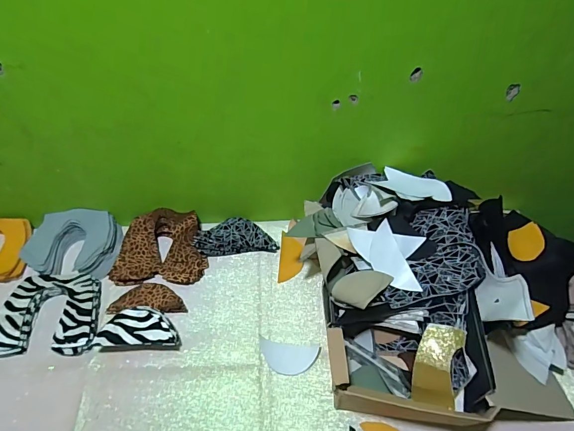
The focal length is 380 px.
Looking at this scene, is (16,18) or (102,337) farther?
(102,337)

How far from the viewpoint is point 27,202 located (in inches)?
26.98

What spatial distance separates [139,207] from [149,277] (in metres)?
0.143

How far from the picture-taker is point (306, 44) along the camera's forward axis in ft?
1.717

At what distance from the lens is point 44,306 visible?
2.059 ft

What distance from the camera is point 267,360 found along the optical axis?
1.893 ft

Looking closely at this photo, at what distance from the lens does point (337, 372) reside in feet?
1.523

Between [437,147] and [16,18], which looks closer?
[16,18]

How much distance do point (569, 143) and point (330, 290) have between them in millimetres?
475

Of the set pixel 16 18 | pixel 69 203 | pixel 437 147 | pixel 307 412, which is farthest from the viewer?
pixel 69 203

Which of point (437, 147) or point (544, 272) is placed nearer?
point (544, 272)

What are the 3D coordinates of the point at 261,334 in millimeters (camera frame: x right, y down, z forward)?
(-42, 192, 610)

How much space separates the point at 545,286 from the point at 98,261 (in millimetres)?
715

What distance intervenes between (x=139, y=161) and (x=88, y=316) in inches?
10.31

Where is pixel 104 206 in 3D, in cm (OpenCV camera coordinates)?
(-34.1, -1.6, 70.1)

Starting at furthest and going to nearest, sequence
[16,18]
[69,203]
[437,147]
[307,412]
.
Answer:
[69,203], [437,147], [307,412], [16,18]

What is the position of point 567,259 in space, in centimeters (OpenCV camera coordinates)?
(40.7, 6.4, 54.6)

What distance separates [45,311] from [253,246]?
1.185 ft

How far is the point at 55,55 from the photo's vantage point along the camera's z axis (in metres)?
0.469

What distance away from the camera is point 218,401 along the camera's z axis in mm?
544

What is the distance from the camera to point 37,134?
559mm

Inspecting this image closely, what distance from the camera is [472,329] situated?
1.573 feet

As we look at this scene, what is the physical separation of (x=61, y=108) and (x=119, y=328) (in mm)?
328
